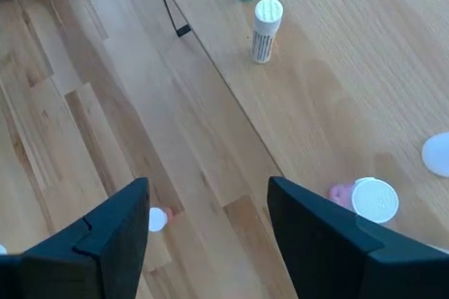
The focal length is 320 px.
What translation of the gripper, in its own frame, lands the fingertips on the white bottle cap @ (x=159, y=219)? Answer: To get to the white bottle cap @ (x=159, y=219): 1.5 in left, 6.2 in down and 8.0 in forward.
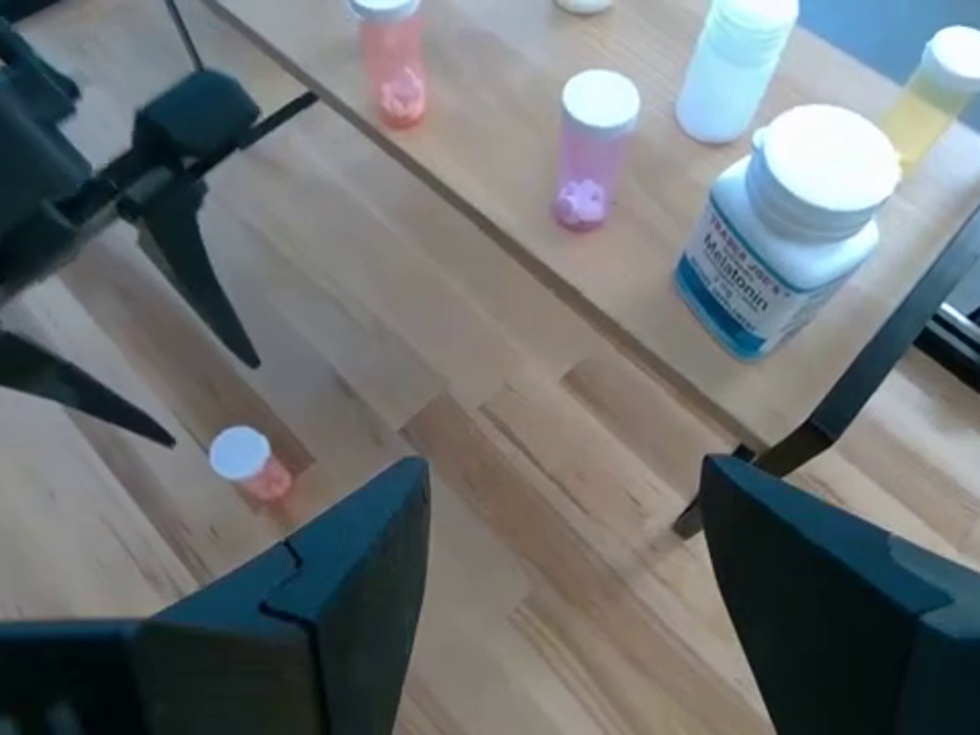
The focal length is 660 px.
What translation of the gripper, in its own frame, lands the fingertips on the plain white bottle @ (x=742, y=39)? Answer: To get to the plain white bottle @ (x=742, y=39): 3.0 in right, 3.4 in up and 7.2 in forward.
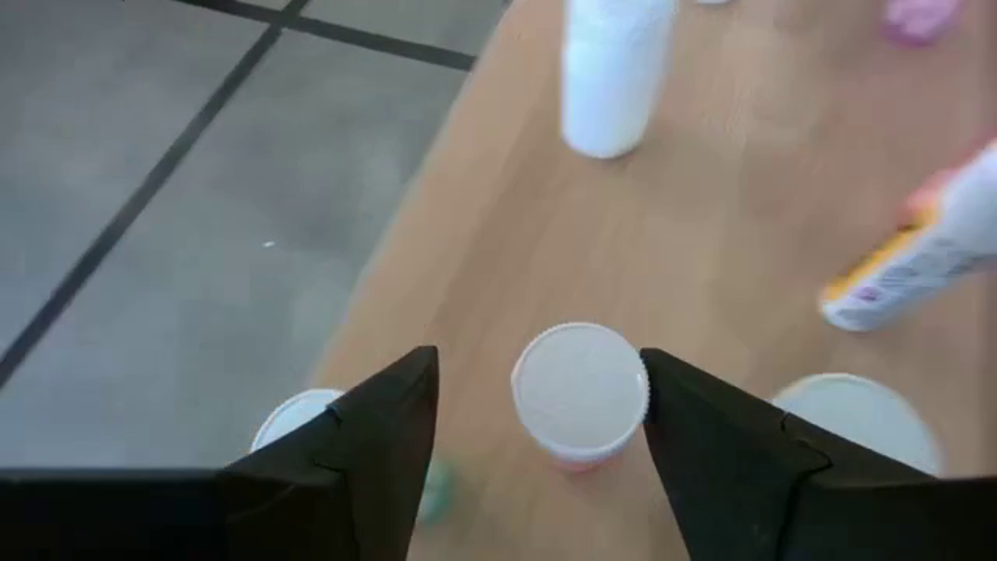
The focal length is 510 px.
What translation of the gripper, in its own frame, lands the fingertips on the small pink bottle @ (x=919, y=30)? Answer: To get to the small pink bottle @ (x=919, y=30): 6.1 in right, 3.2 in up and 4.9 in forward.
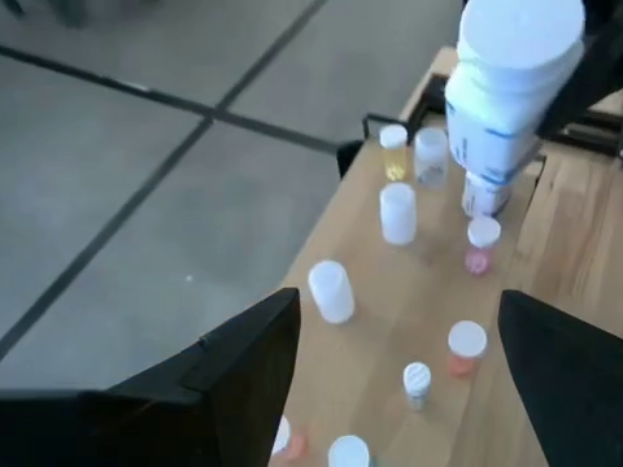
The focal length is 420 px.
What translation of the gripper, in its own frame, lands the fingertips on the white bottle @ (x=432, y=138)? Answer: To get to the white bottle @ (x=432, y=138): 2.0 in right, 0.2 in up and 12.8 in forward.
